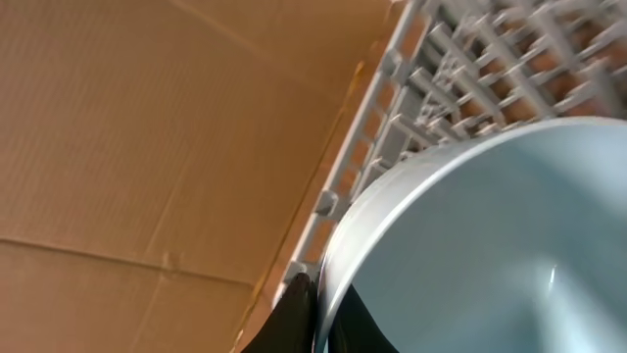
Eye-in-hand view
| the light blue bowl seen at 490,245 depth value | 127 millimeters |
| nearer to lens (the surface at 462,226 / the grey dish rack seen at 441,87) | The surface at 462,226 |
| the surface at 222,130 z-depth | 505 millimeters |
